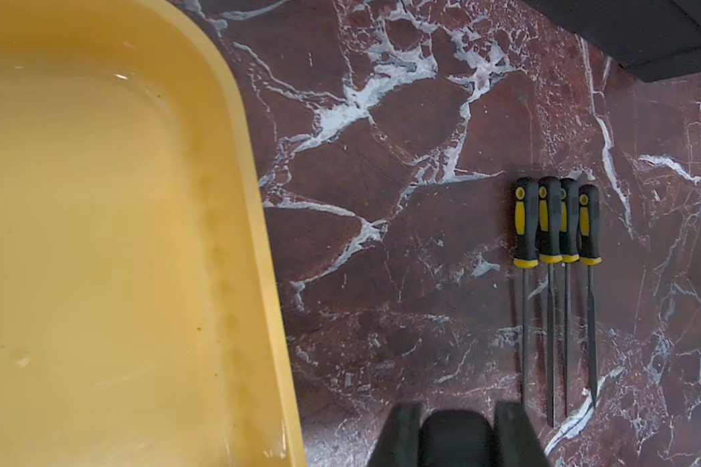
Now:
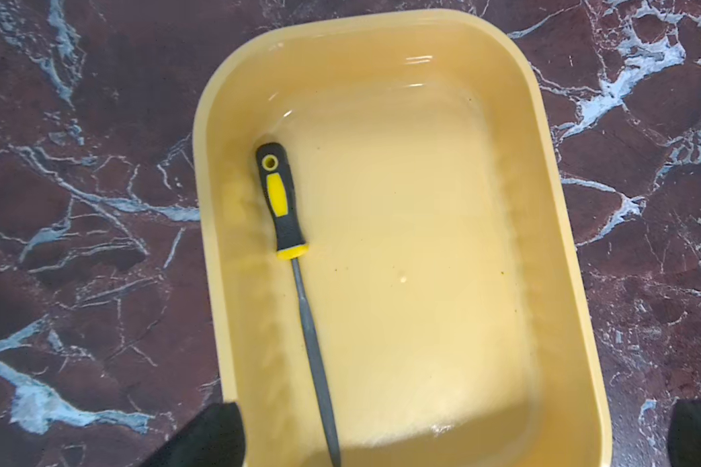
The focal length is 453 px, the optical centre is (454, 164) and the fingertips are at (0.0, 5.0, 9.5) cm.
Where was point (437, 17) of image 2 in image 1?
out of view
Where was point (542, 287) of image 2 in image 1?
[243, 346]
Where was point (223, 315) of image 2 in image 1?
out of view
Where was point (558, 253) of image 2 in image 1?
[257, 304]
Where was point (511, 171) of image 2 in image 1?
[213, 197]
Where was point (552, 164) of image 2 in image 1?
[252, 193]
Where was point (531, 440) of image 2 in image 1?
out of view
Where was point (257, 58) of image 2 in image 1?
out of view
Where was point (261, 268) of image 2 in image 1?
out of view
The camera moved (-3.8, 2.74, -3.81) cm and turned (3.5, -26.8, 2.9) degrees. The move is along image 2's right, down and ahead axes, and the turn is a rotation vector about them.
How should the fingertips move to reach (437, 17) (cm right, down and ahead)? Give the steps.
Match in image 1: out of view, so can't triangulate
Depth by eye ≈ 22.6 cm
Right of the camera ≈ -0.8 cm
Down from the camera ≈ -6.9 cm
From the fingertips = (right, down, depth) − fingertips = (-0.8, -6.9, 22.6) − (0.0, 5.0, 9.5) = (-0.8, -11.9, 13.1) cm
If I closed now, would that point be between the fingertips? no
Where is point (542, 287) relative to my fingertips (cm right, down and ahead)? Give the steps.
Match in image 1: (243, 346)
Lens distortion: small
Corrected for the turn = (243, 346) rotated by (-3.5, 26.8, -2.9) degrees = (475, 366)
Parallax in y = 366 − 287 = 79 px
Pixels from centre = 366 − 164 = 202 px
Depth = (focal length × move down − pixels from centre × move ahead) / parallax = (453 × 2.74 − 202 × (-3.81)) / 79 = (1241.22 − (-769.62)) / 79 = 2010.84 / 79 = 25.5 cm
Right of the camera ≈ 4.9 cm
Down from the camera ≈ 6.5 cm
From the fingertips = (right, down, depth) − fingertips = (4.9, 6.5, 25.5) − (0.0, 5.0, 9.5) = (4.9, 1.5, 16.0) cm
If I closed now, would that point be between the fingertips? no
